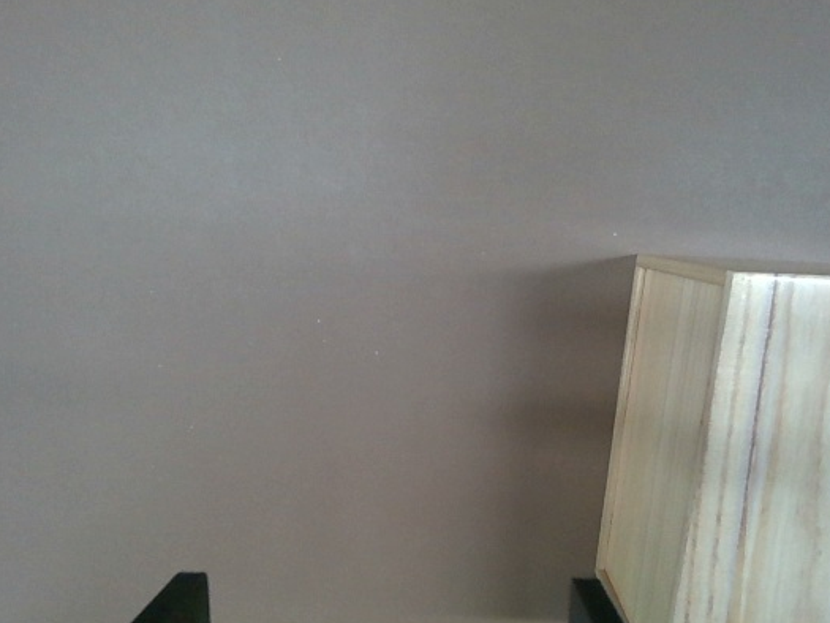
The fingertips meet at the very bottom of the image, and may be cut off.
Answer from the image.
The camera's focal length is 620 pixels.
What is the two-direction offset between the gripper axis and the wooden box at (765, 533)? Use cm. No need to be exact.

25cm right; 7cm down

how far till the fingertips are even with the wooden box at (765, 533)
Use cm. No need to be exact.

26cm

